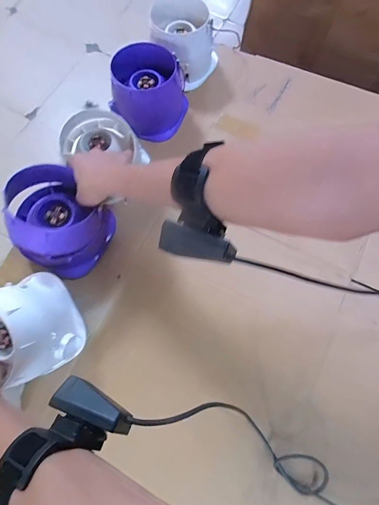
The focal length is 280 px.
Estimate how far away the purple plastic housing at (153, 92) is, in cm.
52.5
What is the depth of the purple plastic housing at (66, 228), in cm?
41.2
